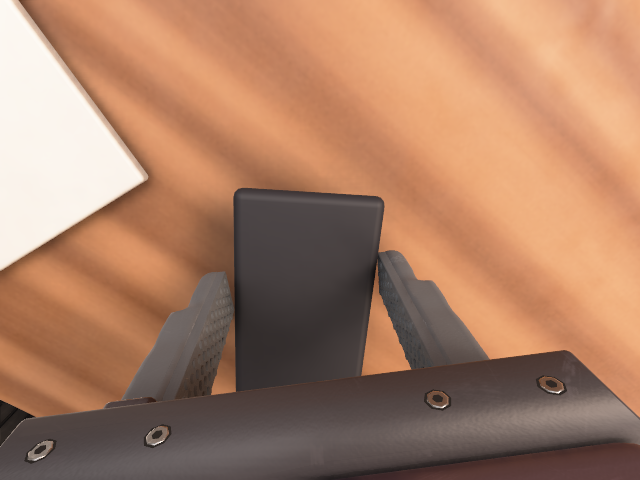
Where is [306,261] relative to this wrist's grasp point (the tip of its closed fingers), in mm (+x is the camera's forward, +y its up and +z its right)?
(-11, 9, 1)

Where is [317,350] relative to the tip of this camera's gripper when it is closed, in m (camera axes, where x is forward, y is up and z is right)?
(0.005, -0.032, 0.006)

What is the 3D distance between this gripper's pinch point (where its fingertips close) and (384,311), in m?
0.07

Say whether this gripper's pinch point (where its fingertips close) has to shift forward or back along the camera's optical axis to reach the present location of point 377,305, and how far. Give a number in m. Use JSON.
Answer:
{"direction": "forward", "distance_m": 0.046}

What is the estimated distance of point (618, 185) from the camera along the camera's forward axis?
7.34 inches

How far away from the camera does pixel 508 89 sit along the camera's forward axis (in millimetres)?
170

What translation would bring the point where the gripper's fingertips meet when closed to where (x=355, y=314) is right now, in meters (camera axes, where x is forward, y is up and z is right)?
(-0.001, -0.014, 0.022)

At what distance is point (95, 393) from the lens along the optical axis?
22.8 centimetres

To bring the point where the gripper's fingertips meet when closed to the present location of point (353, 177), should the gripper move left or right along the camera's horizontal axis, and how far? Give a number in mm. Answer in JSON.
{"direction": "right", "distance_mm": 23}

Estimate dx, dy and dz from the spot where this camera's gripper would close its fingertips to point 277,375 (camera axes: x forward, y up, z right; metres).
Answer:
(0.010, -0.045, -0.013)

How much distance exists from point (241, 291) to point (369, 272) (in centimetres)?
5.4

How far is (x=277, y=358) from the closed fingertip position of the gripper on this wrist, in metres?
0.04

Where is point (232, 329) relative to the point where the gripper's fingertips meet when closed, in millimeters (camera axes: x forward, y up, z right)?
(50, -33, -43)

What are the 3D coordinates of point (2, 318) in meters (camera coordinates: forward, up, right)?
(0.208, -0.044, -0.178)

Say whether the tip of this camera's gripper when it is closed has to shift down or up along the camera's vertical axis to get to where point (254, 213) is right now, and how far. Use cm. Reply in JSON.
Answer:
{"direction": "up", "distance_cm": 2.8}

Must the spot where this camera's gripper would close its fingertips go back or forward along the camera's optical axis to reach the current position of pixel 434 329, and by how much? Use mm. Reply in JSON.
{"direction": "back", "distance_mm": 58}

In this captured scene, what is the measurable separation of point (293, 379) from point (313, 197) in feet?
0.29

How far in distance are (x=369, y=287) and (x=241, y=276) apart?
5.4cm

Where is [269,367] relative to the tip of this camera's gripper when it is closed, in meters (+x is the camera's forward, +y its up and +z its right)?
(0.008, -0.040, -0.016)

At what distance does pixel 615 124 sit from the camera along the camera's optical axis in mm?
176
